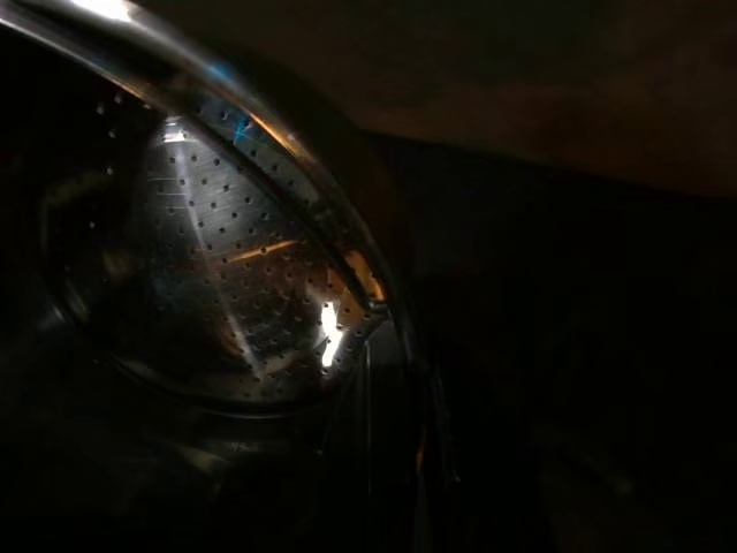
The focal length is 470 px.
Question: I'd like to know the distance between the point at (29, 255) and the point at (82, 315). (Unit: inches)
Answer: approx 1.3 in

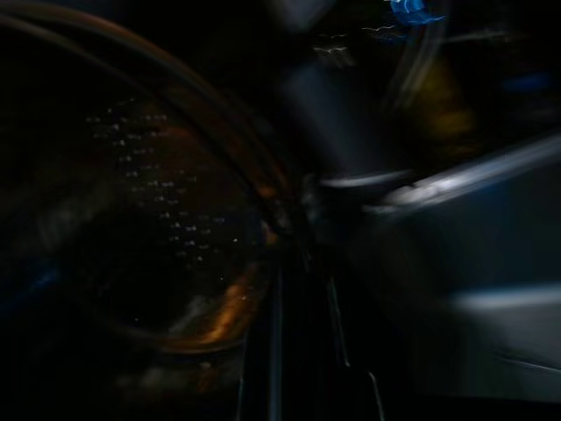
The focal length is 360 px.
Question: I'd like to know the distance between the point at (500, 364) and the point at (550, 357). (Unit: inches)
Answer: approx 2.1 in

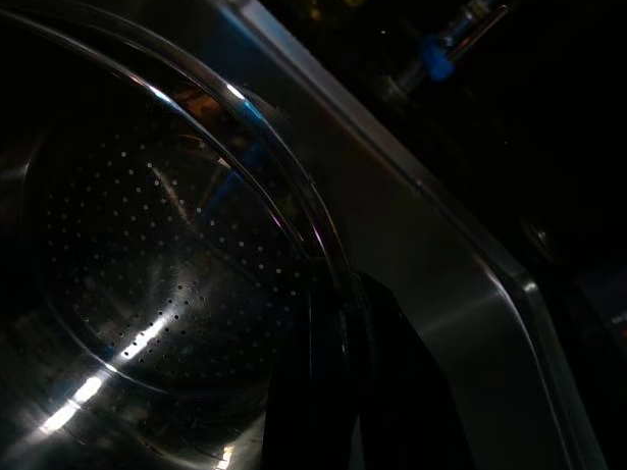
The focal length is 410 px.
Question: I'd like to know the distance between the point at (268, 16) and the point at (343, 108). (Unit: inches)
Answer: approx 4.2 in

